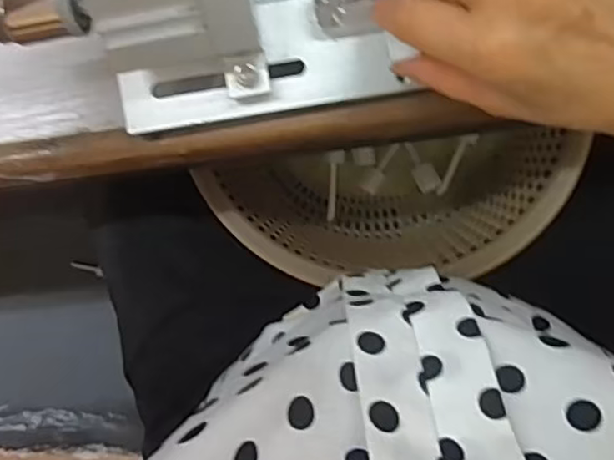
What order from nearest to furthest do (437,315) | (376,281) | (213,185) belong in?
(437,315)
(376,281)
(213,185)

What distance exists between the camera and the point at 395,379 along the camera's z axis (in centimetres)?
24.2

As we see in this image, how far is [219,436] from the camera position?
0.700 ft

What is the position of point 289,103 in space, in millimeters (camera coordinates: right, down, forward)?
(-9, -63, 296)

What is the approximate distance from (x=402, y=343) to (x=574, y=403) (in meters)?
0.062

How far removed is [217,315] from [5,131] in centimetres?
19.7

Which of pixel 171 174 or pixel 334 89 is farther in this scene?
pixel 171 174

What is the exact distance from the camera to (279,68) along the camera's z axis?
0.956 ft

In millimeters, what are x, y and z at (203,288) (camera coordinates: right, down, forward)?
(-76, 39, 451)

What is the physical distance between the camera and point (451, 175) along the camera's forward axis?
56.9cm

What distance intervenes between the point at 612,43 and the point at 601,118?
29 mm

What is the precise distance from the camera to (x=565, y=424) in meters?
0.231

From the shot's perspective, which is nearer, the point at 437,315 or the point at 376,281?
the point at 437,315

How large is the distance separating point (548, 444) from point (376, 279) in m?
0.122

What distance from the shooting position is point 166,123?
29.8 centimetres

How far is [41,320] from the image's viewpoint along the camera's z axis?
1057 mm

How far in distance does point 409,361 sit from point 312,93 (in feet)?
0.425

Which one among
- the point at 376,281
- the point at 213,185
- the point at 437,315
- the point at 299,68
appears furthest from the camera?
the point at 213,185

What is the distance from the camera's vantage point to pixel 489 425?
0.232 metres

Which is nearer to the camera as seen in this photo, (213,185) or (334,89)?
(334,89)

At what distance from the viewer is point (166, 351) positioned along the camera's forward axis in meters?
0.463

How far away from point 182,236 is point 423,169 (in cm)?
23.3

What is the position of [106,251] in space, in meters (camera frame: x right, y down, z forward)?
(-0.157, 0.014, 0.477)
